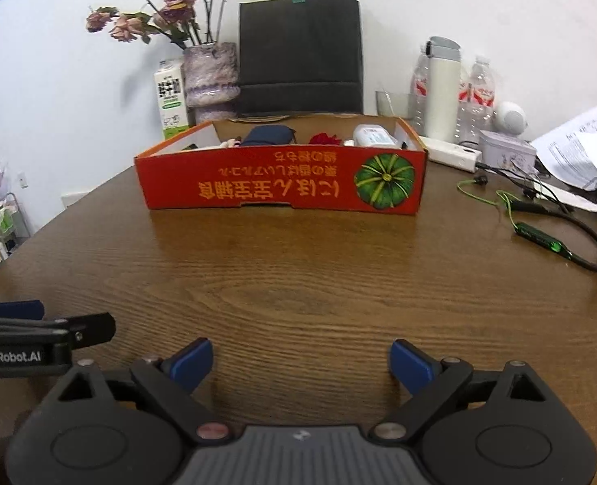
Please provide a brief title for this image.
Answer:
Gripper Facing a Wooden Tabletop
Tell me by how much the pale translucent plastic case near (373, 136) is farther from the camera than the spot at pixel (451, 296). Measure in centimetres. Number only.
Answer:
12.1
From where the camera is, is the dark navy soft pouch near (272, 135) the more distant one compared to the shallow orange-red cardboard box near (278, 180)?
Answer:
Yes.
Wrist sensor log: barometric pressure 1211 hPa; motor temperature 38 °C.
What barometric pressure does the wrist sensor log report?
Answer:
The wrist sensor log reports a barometric pressure of 1211 hPa.
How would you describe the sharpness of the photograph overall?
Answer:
The photograph is somewhat soft, with fine details slightly blurred.
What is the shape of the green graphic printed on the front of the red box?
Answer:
Roughly round
